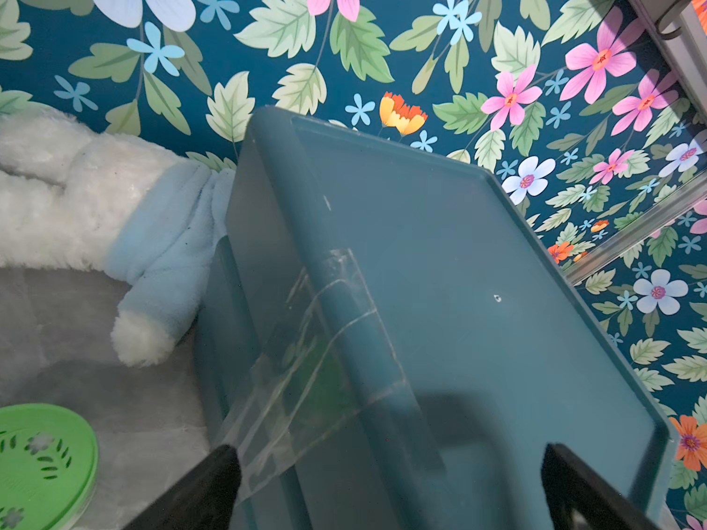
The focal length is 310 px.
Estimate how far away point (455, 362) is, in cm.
12.7
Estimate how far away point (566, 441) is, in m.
0.14
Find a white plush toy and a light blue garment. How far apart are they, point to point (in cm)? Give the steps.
White plush toy: pixel (117, 207), depth ≈ 22.4 cm
Light blue garment: pixel (164, 248), depth ≈ 22.9 cm
Gap across the image ≈ 4.1 cm
Depth gap = 22.9 − 22.4 = 0.5 cm
Total distance = √(gap across the image² + depth gap²) = √(4.1² + 0.5²) = 4.1 cm
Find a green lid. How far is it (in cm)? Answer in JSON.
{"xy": [29, 447], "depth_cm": 16.2}
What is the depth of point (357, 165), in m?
0.16
